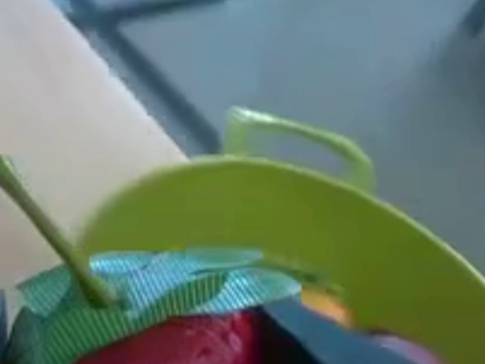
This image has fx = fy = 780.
The 3D distance between pixel (182, 97) and the lime-green produce basket near (387, 261) comes to 6.3 ft.
From the camera's viewpoint, the closer of pixel (276, 10) and the lime-green produce basket near (387, 261) is the lime-green produce basket near (387, 261).
Measured from the camera, pixel (213, 119) is 7.1 ft away.
